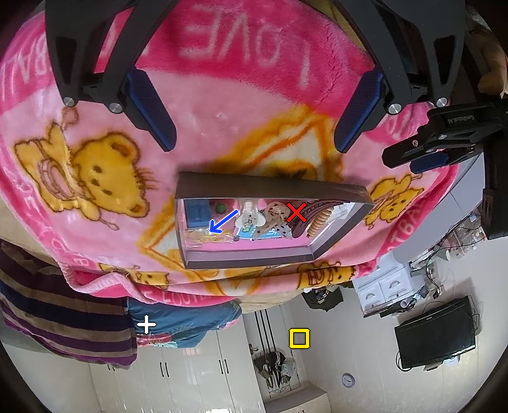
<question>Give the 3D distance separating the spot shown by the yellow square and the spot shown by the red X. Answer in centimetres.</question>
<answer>approximately 347.1 centimeters</answer>
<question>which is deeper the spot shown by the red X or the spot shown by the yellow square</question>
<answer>the spot shown by the yellow square</answer>
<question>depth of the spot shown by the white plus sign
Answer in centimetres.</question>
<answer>approximately 50.7 centimeters</answer>
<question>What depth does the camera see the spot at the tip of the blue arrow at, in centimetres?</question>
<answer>approximately 26.7 centimeters</answer>
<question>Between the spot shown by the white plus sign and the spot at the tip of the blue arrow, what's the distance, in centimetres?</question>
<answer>approximately 55.4 centimeters</answer>
